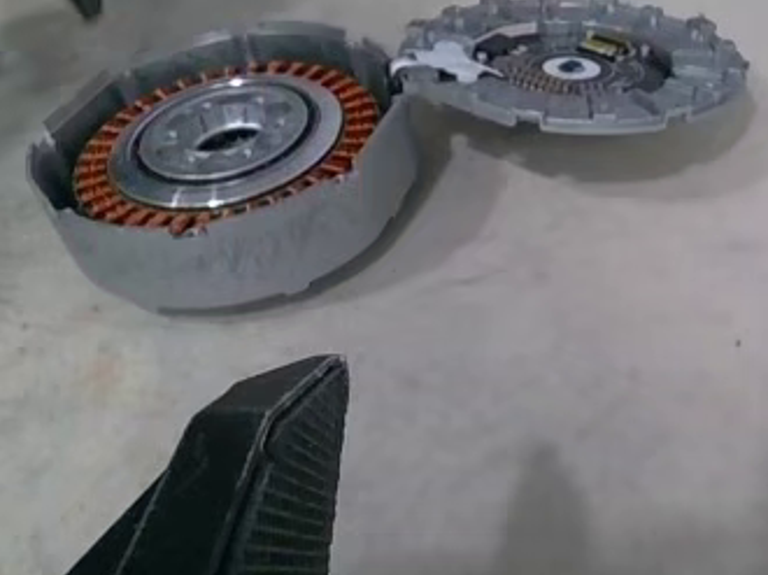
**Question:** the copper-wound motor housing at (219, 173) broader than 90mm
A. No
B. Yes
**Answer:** A

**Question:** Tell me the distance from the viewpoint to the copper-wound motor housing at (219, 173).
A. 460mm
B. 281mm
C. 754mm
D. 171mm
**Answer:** D

